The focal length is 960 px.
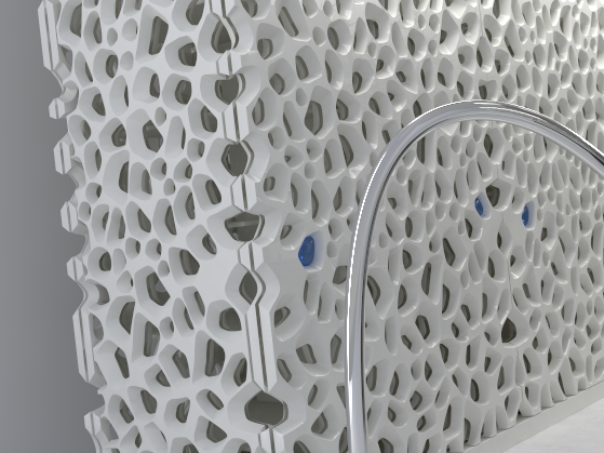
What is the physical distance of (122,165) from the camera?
4.32 metres

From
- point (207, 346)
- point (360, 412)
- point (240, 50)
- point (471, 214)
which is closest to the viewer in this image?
point (360, 412)

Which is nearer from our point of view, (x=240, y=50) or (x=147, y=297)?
(x=240, y=50)

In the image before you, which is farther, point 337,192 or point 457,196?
point 457,196

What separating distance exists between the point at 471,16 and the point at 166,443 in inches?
110

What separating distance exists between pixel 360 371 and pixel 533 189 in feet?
10.7

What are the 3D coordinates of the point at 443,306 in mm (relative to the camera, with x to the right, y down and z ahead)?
(715, 407, 4959)

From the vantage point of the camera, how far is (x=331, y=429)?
161 inches

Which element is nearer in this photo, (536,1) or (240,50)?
(240,50)

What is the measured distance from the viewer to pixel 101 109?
468 centimetres

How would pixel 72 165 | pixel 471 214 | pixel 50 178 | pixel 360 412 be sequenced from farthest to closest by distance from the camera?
pixel 50 178
pixel 471 214
pixel 72 165
pixel 360 412

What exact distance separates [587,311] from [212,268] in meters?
3.07

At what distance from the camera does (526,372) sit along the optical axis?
5.71 metres

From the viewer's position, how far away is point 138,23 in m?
4.11

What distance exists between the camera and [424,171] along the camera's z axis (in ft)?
15.6

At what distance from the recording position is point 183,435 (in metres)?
4.15

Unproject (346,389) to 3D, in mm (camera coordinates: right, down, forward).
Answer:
(126, 469, 2780)

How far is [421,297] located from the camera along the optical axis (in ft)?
15.3

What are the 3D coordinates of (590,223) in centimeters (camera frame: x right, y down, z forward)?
(183, -2, 629)

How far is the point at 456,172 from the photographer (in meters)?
5.06

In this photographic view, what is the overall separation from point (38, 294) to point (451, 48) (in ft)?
9.03

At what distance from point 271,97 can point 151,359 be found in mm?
1301

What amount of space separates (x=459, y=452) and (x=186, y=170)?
200cm
